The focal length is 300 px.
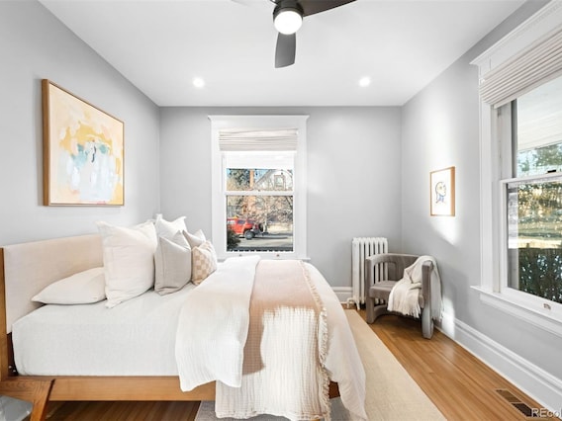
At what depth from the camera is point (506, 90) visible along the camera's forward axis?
2.19 meters

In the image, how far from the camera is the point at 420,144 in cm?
355

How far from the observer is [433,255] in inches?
128

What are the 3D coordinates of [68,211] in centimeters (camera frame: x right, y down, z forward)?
(-159, 1, 223)

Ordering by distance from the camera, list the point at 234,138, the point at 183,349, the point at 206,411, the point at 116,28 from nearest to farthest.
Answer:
the point at 183,349 → the point at 206,411 → the point at 116,28 → the point at 234,138

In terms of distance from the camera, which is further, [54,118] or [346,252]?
[346,252]

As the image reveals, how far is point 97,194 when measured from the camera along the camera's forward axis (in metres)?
2.55

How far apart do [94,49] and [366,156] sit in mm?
3188

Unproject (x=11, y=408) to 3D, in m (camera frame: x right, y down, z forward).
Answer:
(-1.57, 1.16, 1.74)

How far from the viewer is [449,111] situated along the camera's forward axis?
296 centimetres

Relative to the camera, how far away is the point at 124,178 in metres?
3.03

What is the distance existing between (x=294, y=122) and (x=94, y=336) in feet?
10.6

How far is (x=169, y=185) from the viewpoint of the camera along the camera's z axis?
3998mm

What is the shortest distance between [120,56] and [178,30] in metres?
0.76

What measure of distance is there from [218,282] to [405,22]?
2.31 m

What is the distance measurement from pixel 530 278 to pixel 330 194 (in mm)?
2293

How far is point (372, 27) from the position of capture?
2.26 meters

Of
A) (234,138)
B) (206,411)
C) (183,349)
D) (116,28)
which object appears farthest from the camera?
(234,138)

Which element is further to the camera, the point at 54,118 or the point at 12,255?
the point at 54,118

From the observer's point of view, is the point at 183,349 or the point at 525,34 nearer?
the point at 183,349

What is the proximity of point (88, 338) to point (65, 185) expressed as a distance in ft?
3.77

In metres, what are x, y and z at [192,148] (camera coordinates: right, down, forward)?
(-1.18, -0.82, 3.99)

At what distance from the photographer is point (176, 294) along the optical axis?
6.50 ft
